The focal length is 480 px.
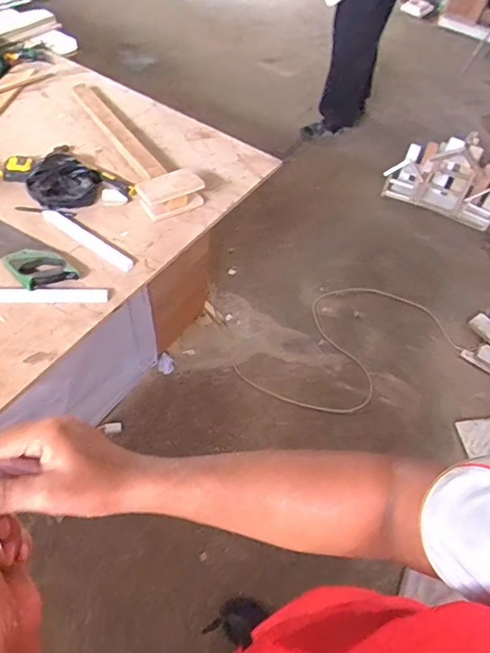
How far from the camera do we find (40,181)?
1.229 meters

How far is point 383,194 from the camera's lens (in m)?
2.673

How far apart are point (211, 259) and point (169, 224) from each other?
0.934 metres

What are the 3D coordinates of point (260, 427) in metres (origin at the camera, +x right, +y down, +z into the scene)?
(0.064, 0.426, 2.004)

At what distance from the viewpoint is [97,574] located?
141.3cm

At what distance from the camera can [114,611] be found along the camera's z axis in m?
1.393

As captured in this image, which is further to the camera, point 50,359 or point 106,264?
point 106,264

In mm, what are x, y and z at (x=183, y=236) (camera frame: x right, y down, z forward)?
(-160, -234, 1238)

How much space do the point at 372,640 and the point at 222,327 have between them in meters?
1.736

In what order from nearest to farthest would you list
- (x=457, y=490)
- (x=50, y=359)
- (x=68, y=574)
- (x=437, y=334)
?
(x=457, y=490), (x=50, y=359), (x=68, y=574), (x=437, y=334)

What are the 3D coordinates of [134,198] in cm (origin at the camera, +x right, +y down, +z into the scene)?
(-30.0, -34.7, 129.0)

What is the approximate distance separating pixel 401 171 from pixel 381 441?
4.890 ft

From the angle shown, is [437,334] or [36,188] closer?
[36,188]

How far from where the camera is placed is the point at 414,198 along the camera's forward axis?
2.567 meters

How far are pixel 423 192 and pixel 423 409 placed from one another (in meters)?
1.278

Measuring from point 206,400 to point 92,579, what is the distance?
0.769m

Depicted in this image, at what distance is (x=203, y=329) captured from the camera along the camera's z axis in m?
2.018

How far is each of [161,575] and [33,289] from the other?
93.5cm

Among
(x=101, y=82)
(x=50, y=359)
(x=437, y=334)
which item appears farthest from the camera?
(x=437, y=334)

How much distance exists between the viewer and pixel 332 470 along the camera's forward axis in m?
0.416

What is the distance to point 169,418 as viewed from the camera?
78.30 inches

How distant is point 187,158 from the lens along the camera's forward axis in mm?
1494
